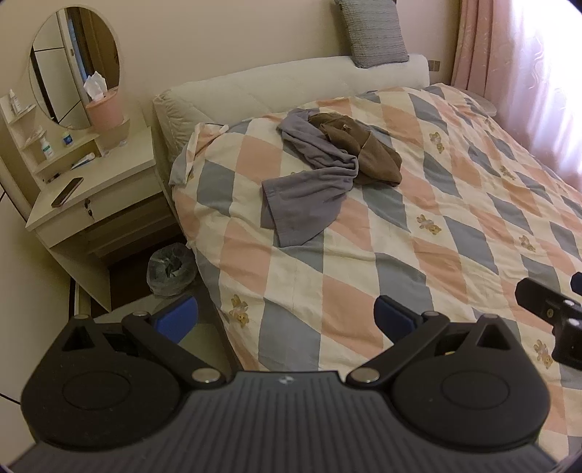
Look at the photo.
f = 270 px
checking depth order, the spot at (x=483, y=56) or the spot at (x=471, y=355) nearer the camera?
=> the spot at (x=471, y=355)
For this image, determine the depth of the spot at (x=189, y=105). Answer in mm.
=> ~875 millimetres
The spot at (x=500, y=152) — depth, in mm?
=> ~853 millimetres
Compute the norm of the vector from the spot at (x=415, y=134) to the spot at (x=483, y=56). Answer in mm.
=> ~1365 millimetres
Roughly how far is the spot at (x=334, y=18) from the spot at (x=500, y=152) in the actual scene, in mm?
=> ~988 millimetres
